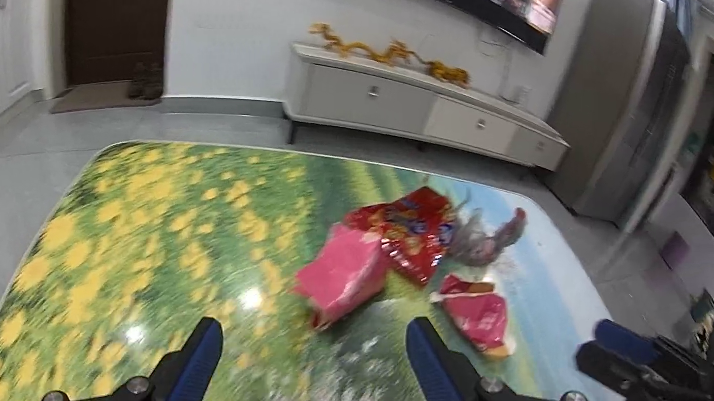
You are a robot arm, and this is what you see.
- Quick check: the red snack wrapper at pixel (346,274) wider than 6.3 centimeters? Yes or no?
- No.
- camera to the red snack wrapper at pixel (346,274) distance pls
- 17.6 centimeters.
